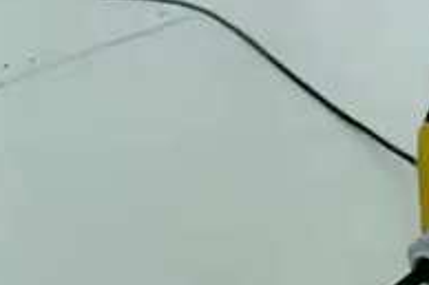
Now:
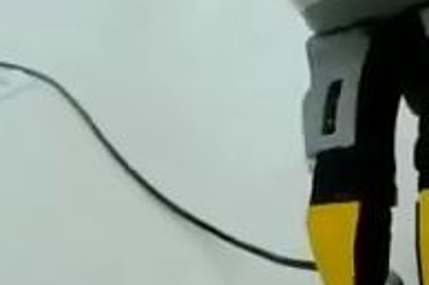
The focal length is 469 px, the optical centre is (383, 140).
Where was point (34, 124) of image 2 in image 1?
[194, 50]
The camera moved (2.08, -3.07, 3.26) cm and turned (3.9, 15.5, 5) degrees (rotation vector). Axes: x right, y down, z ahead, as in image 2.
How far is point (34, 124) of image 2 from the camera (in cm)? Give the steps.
Match in image 1: (194, 50)
Lens distortion: too large to triangulate
Depth ≈ 40.3 cm
